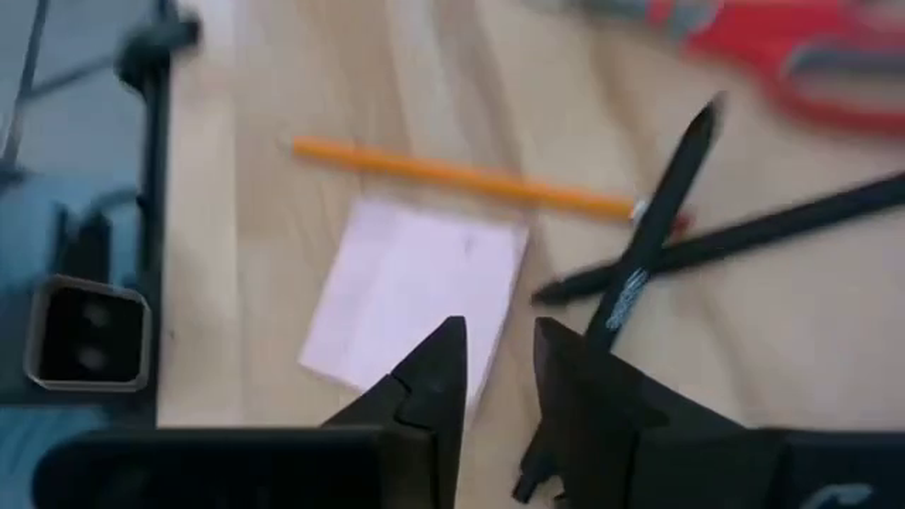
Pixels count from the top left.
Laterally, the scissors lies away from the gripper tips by 11.0 cm to the right.
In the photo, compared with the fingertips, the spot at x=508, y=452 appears lower.
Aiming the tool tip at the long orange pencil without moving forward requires 1.2 cm to the left and 2.0 cm up.
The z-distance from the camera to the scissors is 16.1 cm.
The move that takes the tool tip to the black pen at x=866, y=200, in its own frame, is 11.7 cm to the right, 2.3 cm up and 4.2 cm forward.
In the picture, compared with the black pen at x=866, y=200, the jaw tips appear lower.
